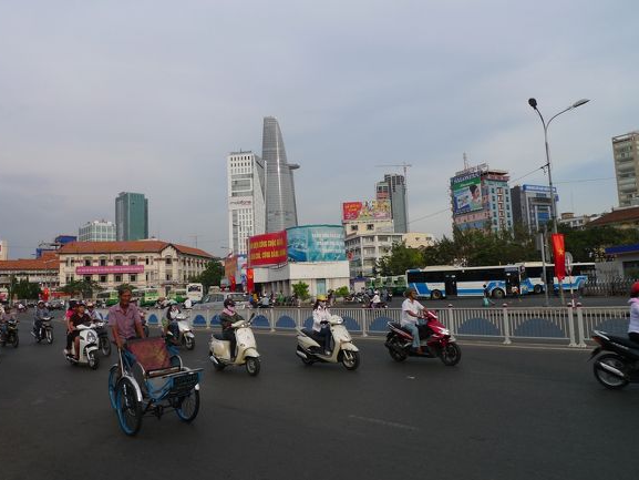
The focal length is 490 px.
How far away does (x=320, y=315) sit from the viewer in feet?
34.3

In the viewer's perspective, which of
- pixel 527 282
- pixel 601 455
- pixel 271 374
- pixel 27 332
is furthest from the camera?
pixel 527 282

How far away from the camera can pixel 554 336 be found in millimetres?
12055

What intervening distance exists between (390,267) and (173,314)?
5648 cm

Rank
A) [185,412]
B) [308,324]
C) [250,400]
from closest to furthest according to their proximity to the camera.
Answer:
[185,412]
[250,400]
[308,324]

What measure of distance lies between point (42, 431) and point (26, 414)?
4.17 feet

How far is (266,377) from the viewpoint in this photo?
9.35 m

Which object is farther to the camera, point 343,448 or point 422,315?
point 422,315

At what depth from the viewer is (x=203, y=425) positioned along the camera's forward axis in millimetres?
5981

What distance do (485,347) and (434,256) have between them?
4568 centimetres

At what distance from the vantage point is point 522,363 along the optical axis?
970cm

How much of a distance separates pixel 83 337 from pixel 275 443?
812cm

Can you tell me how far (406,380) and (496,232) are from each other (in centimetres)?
5343

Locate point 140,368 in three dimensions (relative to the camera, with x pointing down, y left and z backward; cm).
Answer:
(150, 209, -567)

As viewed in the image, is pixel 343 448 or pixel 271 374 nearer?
pixel 343 448

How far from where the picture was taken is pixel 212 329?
2297cm

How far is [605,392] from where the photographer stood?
695cm

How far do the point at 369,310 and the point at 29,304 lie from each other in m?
69.9

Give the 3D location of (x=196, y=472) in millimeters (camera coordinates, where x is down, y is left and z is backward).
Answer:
(2093, 1106, -4390)

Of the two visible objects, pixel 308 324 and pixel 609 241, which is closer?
pixel 308 324

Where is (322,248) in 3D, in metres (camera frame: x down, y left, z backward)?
(0.90, -0.32, -48.89)

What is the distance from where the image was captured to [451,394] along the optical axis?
7261 mm

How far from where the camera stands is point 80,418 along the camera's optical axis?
21.6 ft
